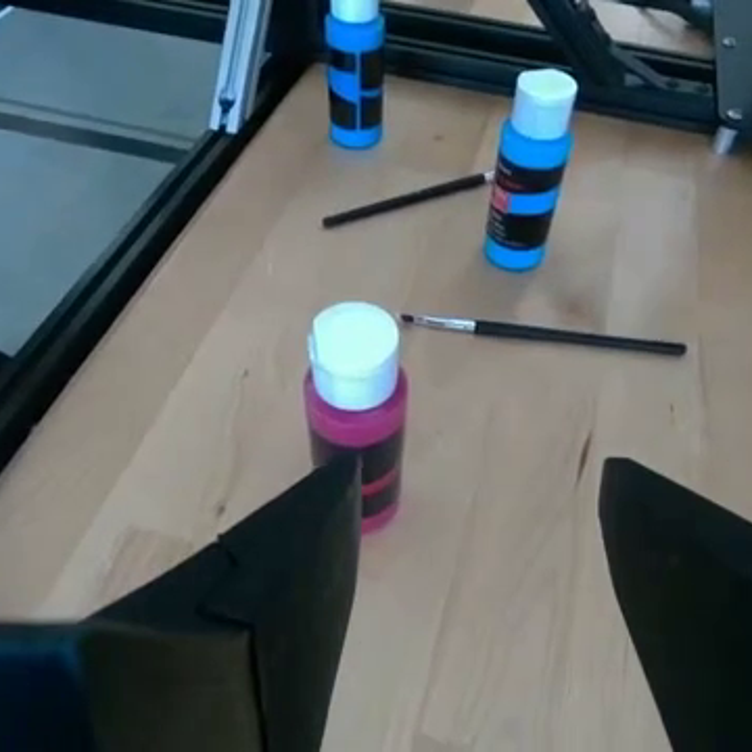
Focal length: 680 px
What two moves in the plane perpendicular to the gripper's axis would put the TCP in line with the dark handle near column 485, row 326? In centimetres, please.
Right 1.9 cm; down 4.2 cm
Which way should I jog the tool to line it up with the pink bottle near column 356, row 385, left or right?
Left
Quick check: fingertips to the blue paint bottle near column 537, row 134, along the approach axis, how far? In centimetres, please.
23.0 cm
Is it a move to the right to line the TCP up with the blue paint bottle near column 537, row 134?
Yes
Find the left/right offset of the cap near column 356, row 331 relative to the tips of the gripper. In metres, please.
Left 0.031 m
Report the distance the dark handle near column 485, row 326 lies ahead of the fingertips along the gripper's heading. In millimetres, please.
228 mm
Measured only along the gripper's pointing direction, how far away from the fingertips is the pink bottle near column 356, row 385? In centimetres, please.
9.1 cm
